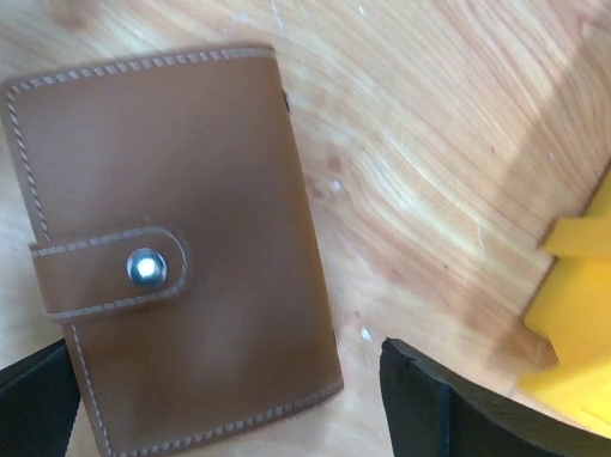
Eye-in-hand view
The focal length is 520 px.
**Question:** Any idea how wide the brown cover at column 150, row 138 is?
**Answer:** Maybe 2.8 inches.

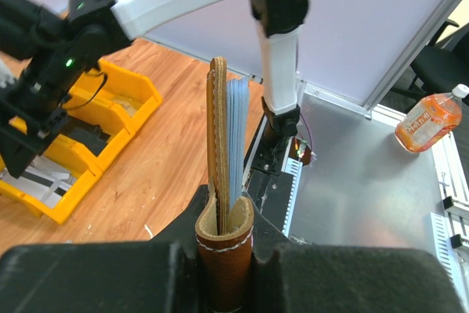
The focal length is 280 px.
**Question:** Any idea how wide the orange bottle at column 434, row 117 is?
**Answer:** Maybe 4.2 inches.

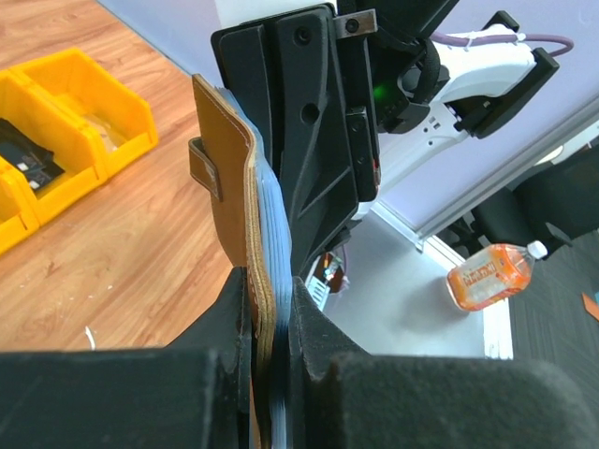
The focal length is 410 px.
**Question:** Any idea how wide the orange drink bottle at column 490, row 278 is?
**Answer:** Maybe 4.1 inches.

